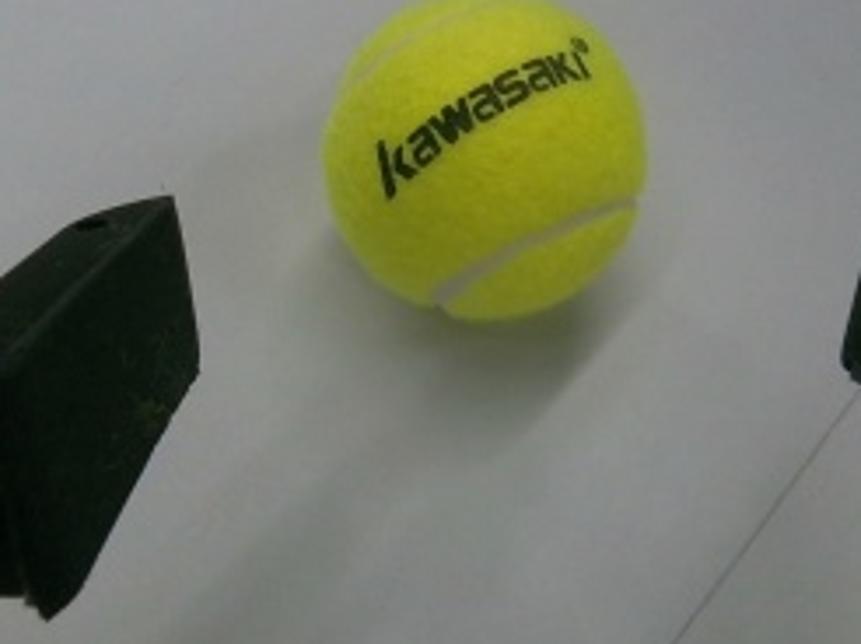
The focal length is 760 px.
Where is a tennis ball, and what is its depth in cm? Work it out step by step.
Pixel: (484, 169)
Edge pixels: (436, 306), (538, 0)
Span in the image = √((538 - 436)² + (306 - 0)²) = 323 px
Physical span ≈ 6.0 cm
Depth = focal length · physical span / span in the image = 760 · 6.0 / 323 = 14.1 cm
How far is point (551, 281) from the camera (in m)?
0.145
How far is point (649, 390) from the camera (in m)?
0.175
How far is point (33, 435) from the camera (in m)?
0.066
